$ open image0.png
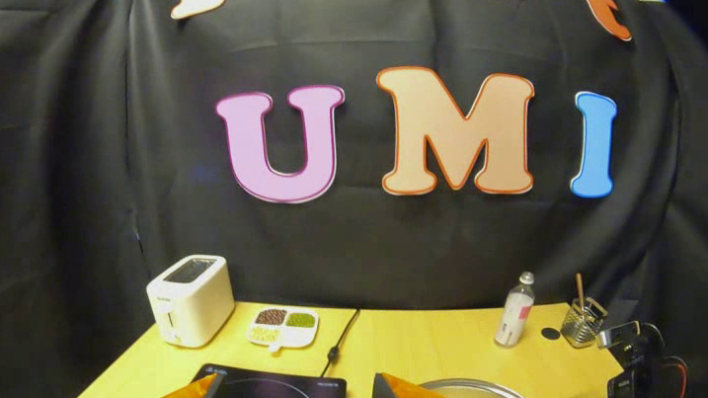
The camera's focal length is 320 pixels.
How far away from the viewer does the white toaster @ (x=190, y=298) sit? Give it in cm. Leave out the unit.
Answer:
52.1
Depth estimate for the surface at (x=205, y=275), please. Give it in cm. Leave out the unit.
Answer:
59.2
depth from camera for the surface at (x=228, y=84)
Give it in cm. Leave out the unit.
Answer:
65.7
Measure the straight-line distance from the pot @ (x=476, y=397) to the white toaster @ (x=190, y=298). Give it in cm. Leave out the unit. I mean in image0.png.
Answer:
55.3
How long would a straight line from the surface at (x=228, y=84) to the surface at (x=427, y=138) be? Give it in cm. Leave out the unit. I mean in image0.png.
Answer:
46.6
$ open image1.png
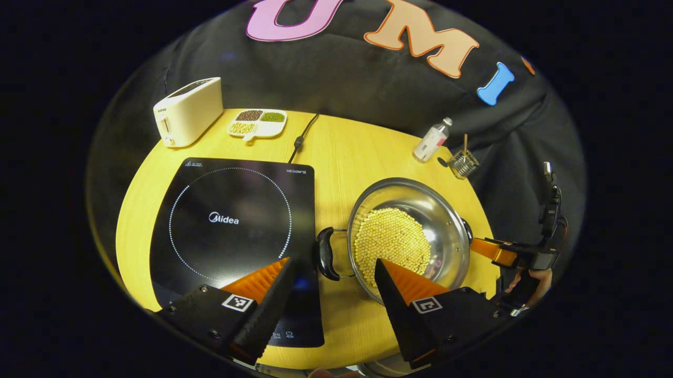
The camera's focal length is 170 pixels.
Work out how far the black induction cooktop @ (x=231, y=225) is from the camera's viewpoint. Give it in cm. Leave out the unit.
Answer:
18.8
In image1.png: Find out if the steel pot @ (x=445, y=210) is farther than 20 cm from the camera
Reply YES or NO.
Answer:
YES
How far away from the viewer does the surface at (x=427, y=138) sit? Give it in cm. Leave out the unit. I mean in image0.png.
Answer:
64.2
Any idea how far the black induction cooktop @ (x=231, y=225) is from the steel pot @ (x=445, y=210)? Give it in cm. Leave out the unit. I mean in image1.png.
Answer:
37.8
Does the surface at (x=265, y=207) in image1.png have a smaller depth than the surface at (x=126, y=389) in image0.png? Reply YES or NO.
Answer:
YES
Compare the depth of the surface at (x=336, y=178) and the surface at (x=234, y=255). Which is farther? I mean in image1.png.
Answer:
surface at (x=336, y=178)
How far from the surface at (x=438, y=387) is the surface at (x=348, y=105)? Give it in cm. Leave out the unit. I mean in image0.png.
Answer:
61.2
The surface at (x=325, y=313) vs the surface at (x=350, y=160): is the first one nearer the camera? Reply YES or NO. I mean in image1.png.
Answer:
YES
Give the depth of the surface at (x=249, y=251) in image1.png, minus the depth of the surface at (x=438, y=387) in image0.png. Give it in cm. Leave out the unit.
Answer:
-20.1
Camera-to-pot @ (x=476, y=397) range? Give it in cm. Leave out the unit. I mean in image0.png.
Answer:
36.2
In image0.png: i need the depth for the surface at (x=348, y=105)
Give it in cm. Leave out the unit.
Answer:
64.3
